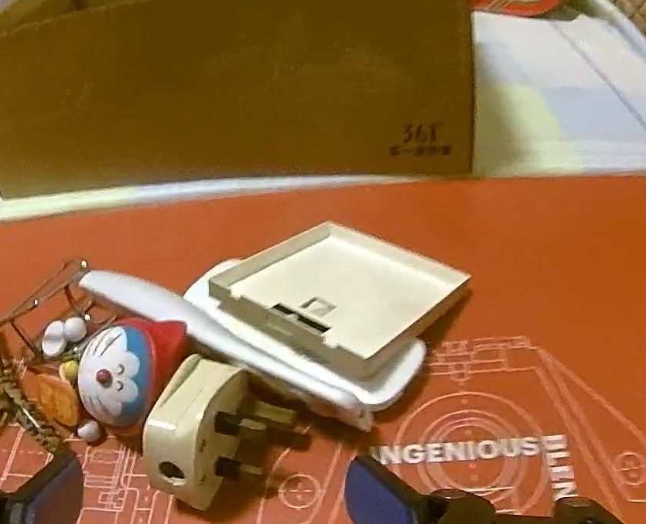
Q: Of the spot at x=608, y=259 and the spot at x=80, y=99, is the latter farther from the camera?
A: yes
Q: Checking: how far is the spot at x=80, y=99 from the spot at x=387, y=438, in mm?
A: Around 266 millimetres, point to point.
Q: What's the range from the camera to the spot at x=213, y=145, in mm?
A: About 347 millimetres from the camera.
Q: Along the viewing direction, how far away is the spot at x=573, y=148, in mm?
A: I'd say 365 millimetres.
